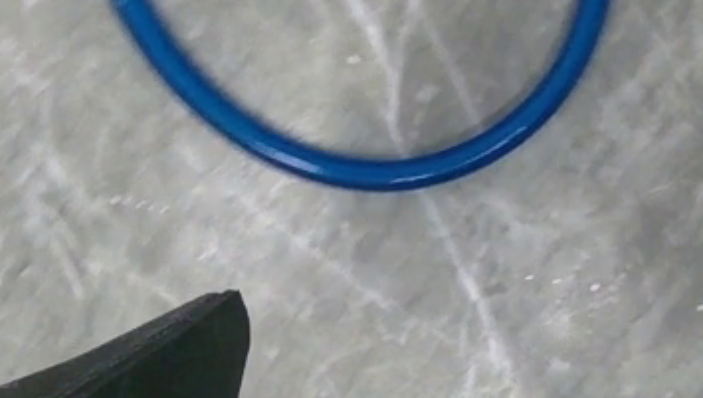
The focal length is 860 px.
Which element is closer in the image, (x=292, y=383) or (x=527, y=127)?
(x=527, y=127)

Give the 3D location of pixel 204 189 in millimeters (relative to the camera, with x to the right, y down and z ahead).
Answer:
(-52, -3, 333)

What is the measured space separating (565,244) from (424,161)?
0.06m

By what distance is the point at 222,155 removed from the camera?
330mm

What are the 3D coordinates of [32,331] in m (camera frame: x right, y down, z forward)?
(-0.116, 0.050, 0.347)

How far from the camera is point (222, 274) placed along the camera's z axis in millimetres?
337

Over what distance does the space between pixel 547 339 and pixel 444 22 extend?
12.8 cm

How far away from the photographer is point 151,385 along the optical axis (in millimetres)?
120

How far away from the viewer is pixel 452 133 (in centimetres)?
32.1

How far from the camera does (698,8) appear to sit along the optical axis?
1.000 feet

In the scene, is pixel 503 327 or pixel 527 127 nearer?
pixel 527 127

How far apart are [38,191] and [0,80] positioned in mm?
41

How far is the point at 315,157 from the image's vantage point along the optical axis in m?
0.32

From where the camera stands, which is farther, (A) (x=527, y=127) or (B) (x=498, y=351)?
(B) (x=498, y=351)

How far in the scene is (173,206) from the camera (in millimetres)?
335

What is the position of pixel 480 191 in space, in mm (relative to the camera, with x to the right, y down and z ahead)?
(49, -3, 323)

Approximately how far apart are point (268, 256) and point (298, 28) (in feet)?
0.28

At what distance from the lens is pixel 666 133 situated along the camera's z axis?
0.31 meters

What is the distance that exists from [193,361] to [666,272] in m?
0.24

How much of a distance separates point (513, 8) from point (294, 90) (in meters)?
0.09

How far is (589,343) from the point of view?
0.33 metres
